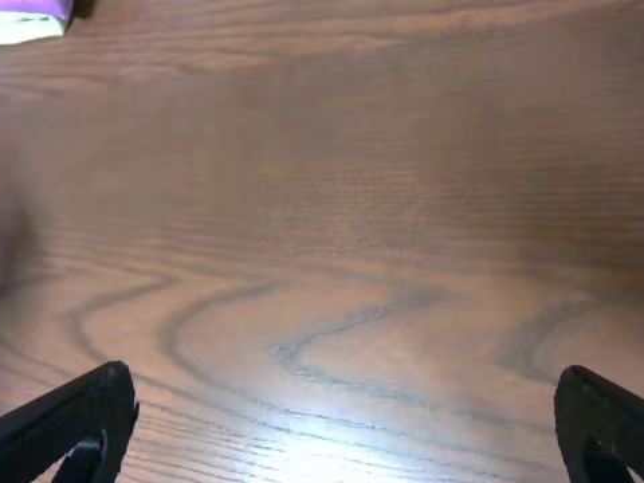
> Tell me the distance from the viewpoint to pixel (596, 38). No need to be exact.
About 26 cm.
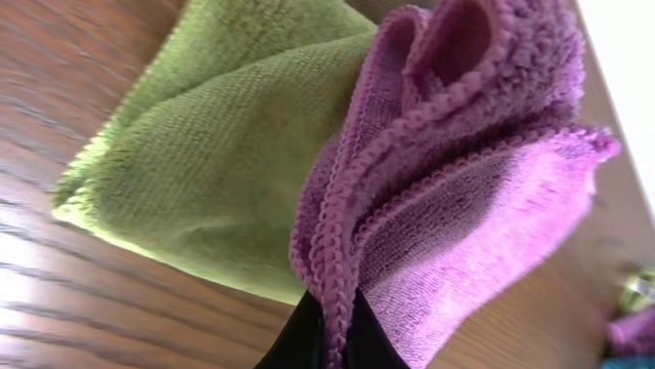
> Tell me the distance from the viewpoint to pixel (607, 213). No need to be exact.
About 38 cm.
